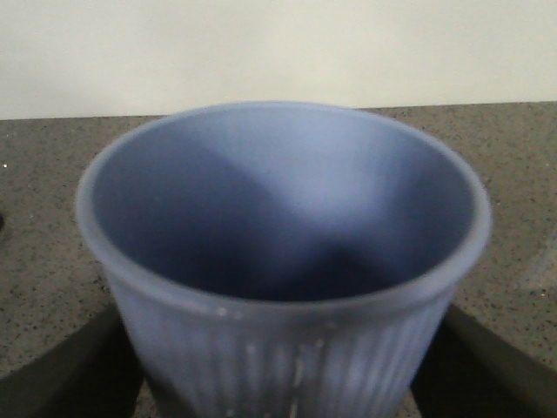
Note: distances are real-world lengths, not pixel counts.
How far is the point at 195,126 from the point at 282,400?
6.6 cm

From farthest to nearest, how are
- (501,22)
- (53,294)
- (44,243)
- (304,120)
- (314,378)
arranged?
1. (501,22)
2. (44,243)
3. (53,294)
4. (304,120)
5. (314,378)

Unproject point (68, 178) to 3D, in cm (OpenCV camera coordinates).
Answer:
(-15.0, -1.5, 30.1)

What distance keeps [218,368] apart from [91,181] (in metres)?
0.041

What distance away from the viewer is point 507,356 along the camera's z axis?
7.7 centimetres

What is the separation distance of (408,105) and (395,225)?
0.897ft

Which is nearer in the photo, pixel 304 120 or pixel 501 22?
pixel 304 120

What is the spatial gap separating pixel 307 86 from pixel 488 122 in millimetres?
143

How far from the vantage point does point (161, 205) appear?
0.103m

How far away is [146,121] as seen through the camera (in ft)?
1.139

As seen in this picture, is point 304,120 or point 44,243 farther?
point 44,243

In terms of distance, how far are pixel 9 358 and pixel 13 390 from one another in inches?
7.12

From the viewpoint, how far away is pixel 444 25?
30.9cm

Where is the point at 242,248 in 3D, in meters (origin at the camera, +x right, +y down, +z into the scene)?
(-0.012, 0.015, 0.128)

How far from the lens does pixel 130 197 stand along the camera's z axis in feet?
0.302

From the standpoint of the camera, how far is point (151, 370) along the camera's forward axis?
77 millimetres

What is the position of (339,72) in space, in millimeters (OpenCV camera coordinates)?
(45, -100, 335)

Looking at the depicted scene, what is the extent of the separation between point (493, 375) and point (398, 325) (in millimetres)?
28

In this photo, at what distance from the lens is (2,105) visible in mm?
349

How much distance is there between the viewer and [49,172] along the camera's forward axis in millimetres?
306

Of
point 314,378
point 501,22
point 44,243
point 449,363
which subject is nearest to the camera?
point 314,378

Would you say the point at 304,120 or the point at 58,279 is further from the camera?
the point at 58,279

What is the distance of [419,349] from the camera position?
72 millimetres
